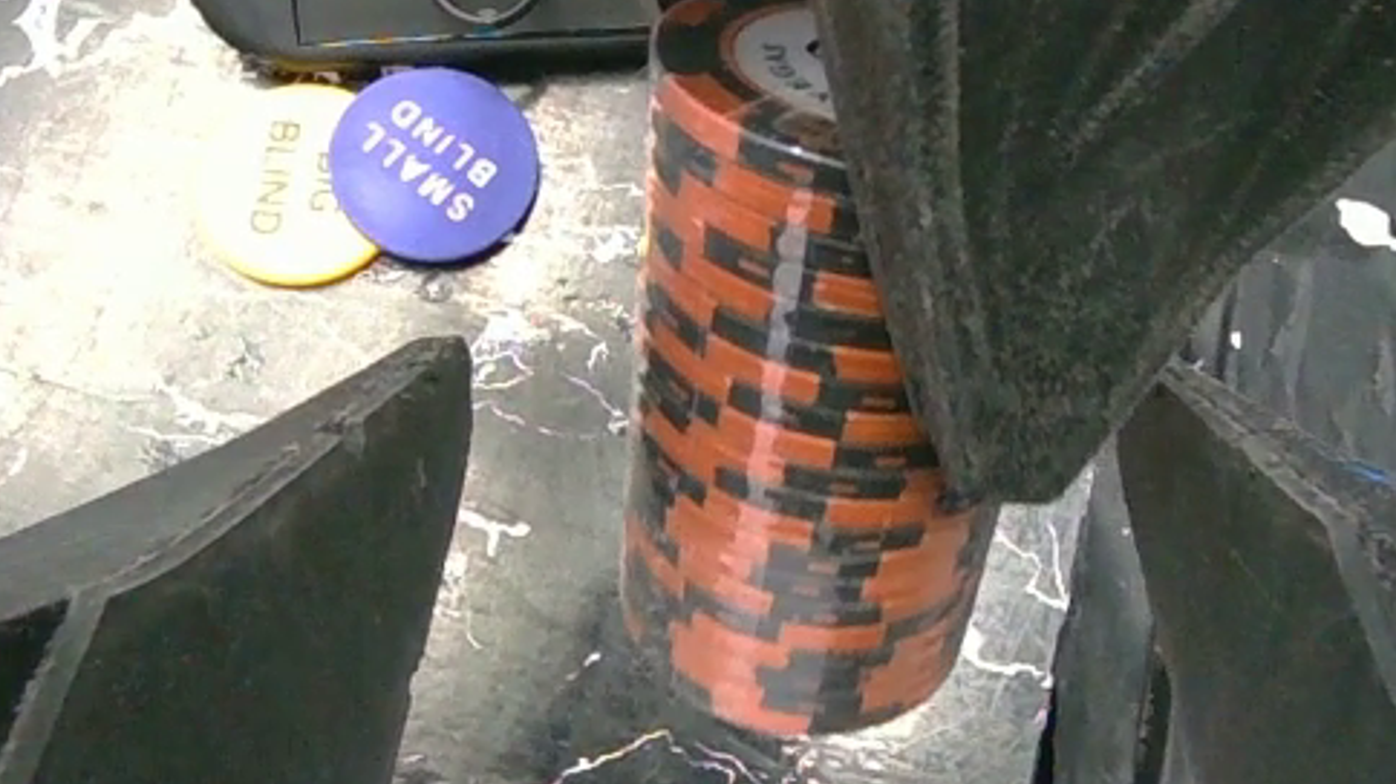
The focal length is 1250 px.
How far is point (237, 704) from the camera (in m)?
0.088
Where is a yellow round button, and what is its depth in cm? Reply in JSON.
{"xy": [284, 237], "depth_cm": 28.4}
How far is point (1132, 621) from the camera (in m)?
0.293
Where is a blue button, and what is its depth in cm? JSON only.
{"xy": [436, 159], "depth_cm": 29.1}
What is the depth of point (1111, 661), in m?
0.289
